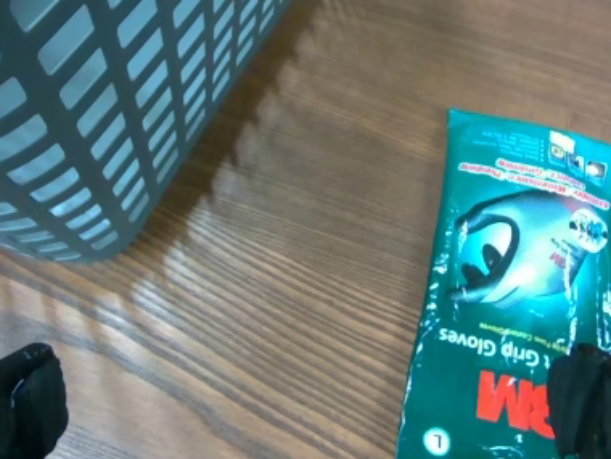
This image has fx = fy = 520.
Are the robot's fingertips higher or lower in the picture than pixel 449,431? The robot's fingertips are higher in the picture.
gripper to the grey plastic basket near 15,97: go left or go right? For the grey plastic basket near 15,97, it's left.
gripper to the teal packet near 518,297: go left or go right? For the teal packet near 518,297, it's right.
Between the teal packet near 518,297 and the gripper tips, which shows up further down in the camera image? The gripper tips are further down in the camera image.
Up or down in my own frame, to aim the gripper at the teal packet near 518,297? The gripper should go down.
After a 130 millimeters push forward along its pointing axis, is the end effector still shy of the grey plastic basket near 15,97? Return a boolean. false
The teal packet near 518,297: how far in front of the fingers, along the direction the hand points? The teal packet near 518,297 is 8.5 inches ahead.
